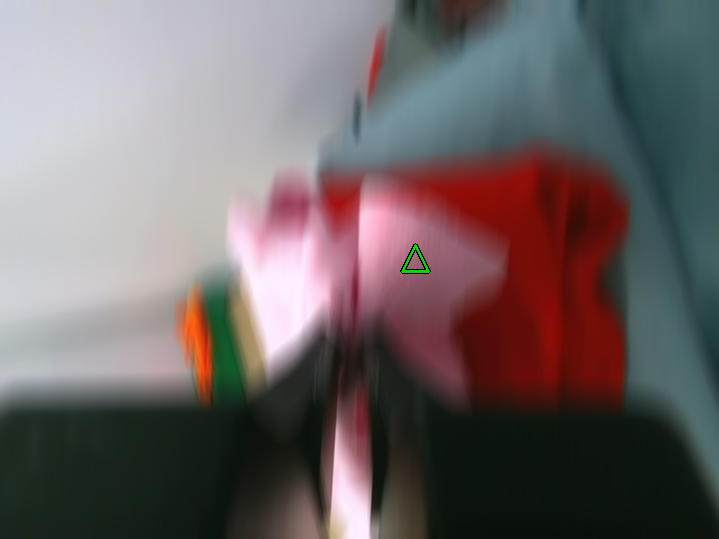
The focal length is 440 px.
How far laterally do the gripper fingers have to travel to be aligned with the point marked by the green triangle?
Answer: 1.9 centimetres right
